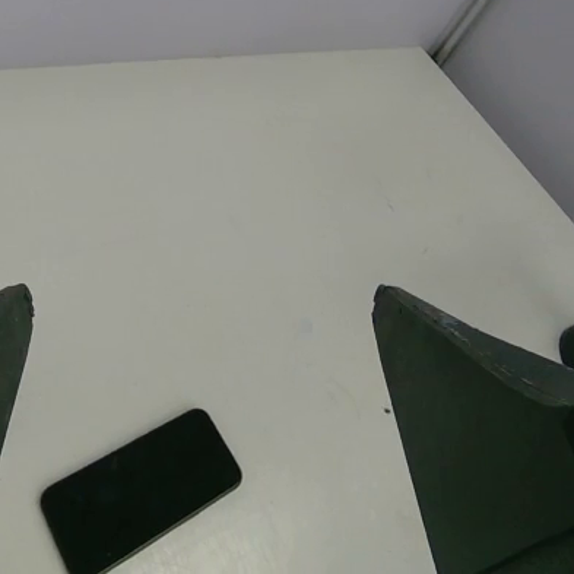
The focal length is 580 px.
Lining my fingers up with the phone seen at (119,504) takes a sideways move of 2.5 inches to the left.
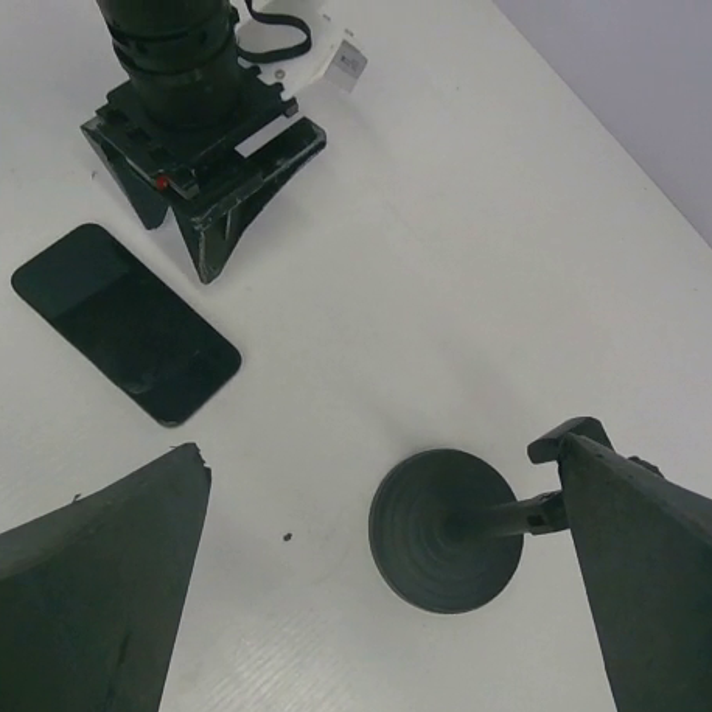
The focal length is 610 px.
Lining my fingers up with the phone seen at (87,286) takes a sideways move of 7.8 inches to the left.
